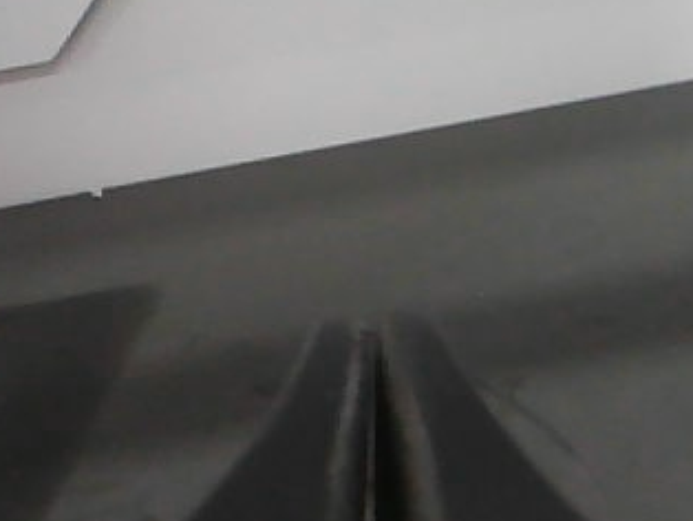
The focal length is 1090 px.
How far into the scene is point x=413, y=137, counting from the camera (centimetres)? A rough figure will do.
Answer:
97 centimetres.
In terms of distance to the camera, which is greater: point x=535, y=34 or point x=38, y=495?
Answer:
Point x=535, y=34.
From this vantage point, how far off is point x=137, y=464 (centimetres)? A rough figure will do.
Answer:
57 centimetres.
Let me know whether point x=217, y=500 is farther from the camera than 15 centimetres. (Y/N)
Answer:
N.
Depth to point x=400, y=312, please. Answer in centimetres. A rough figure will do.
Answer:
67 centimetres.
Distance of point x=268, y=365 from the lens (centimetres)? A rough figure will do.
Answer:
64 centimetres.
